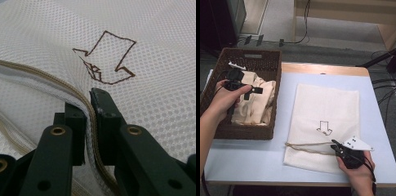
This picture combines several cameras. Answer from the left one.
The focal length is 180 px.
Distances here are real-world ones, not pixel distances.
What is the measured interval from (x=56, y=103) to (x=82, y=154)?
0.04 m

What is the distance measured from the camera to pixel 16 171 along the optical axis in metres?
0.06

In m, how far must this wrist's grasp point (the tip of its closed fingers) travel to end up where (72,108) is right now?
0.03

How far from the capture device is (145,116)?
104mm

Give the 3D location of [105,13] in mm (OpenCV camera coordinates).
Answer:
(9, -100, 211)

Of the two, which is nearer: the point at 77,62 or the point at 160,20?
the point at 77,62

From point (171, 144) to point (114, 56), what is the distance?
0.10 m

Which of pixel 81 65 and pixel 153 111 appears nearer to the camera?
pixel 153 111

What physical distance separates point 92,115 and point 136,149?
2.9 cm

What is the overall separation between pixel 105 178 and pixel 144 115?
4.2cm

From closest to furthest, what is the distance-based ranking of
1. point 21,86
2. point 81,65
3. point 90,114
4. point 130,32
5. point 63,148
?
1. point 63,148
2. point 90,114
3. point 21,86
4. point 81,65
5. point 130,32

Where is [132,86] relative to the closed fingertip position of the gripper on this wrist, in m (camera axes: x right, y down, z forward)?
(0.031, -0.015, 0.027)

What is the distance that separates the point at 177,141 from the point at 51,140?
0.07 metres

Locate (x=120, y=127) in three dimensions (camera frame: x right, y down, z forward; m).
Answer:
(0.009, 0.013, 0.077)

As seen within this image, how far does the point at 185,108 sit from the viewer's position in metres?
0.11

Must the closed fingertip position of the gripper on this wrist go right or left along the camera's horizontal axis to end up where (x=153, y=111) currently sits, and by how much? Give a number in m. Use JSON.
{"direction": "right", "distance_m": 0.037}

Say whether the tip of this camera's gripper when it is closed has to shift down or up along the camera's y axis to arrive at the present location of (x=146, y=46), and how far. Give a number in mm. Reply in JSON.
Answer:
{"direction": "up", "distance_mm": 55}

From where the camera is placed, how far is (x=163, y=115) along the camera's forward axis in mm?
104

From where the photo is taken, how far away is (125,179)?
0.07m

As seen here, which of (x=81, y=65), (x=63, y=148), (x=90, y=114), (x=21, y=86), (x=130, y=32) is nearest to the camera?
(x=63, y=148)

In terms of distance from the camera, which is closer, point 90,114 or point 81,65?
point 90,114

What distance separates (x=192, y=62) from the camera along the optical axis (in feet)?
0.54

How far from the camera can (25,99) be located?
0.11 metres

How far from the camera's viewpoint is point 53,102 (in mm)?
111

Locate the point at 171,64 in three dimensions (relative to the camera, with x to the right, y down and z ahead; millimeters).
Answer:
(61, -29, 159)

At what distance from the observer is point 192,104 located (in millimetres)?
111
